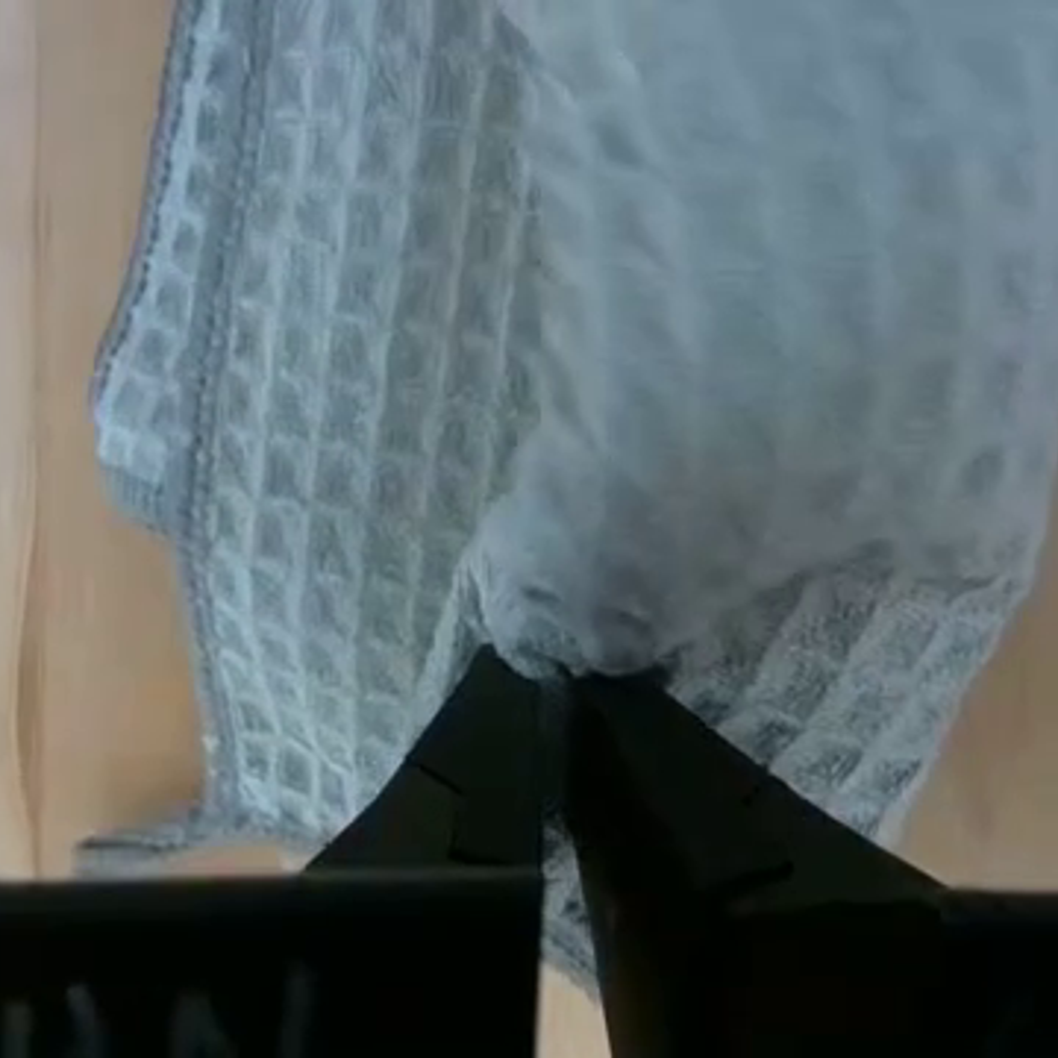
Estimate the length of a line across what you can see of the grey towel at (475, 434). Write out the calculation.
Real size ≈ 12.1 cm
Opposite edges: (101, 434), (1056, 434)
Size in pixels = 1056 - 101 = 955 px
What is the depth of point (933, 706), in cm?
10.6
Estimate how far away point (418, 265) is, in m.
0.111
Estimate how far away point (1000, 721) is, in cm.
11.5
